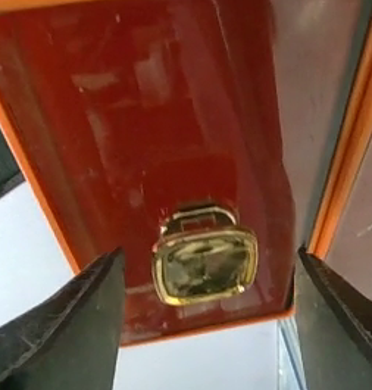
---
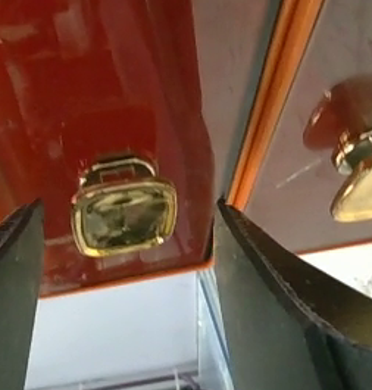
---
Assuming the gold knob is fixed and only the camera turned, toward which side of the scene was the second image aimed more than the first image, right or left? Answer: right
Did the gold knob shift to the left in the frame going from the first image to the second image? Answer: yes
